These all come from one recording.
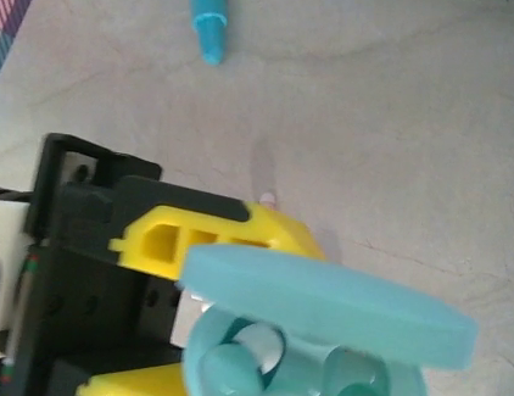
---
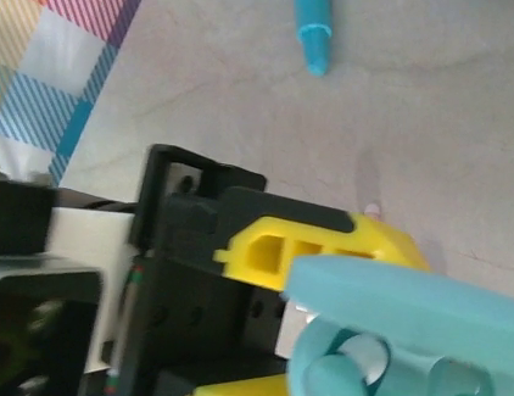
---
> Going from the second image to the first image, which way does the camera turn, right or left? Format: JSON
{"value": "right"}
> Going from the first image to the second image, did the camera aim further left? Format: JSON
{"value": "yes"}
